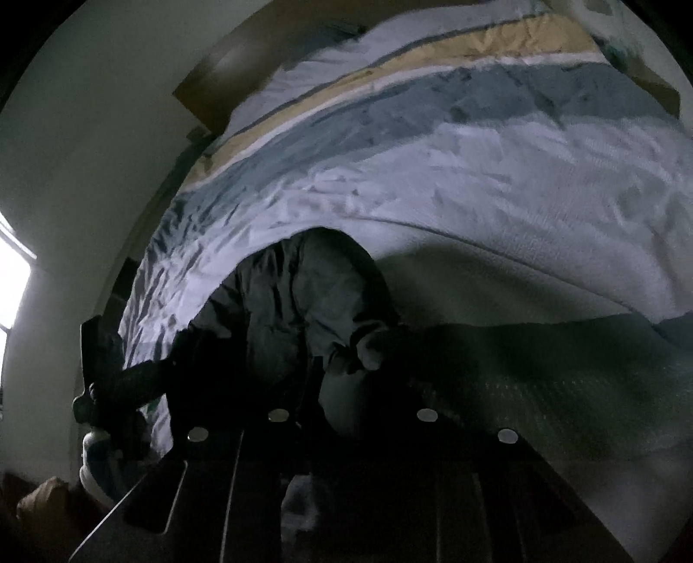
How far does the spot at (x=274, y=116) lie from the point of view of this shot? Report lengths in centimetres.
Approximately 77.3 cm.
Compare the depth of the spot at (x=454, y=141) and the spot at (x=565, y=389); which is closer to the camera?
The closer one is the spot at (x=565, y=389).
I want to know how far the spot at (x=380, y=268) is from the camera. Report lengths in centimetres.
It's roughly 26.7 cm from the lens.
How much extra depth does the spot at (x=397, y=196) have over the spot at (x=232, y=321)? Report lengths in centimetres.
My estimate is 4.5 cm.
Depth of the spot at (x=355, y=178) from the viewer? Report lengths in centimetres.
I'd say 36.7 cm.
